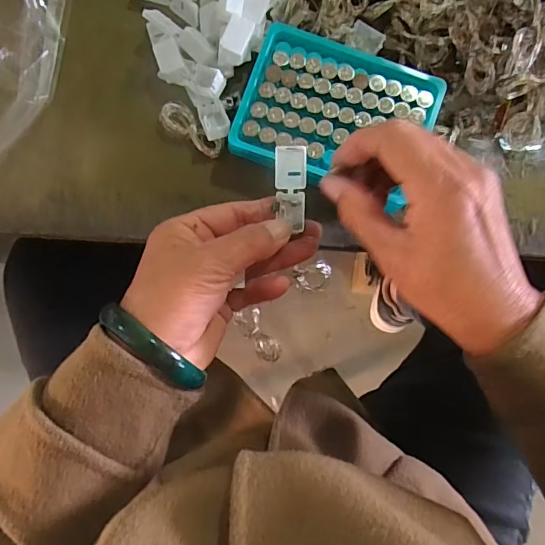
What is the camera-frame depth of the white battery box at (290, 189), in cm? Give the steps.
Opposite edges: (295, 145), (292, 234)
Real size across the line of sight: about 5.5 cm
Size in the image = sqrt((295 - 292)^2 + (234 - 145)^2) = 89 px
Focal length: about 460 px
Depth = focal length * real size / size in the image = 460 * 5.5 / 89 = 28.4 cm
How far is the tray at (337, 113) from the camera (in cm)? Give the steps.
Opposite edges: (254, 62), (434, 127)
Real size across the line of sight: about 13.1 cm
Size in the image = sqrt((434 - 254)^2 + (127 - 62)^2) = 191 px
Depth = focal length * real size / size in the image = 460 * 13.1 / 191 = 31.5 cm
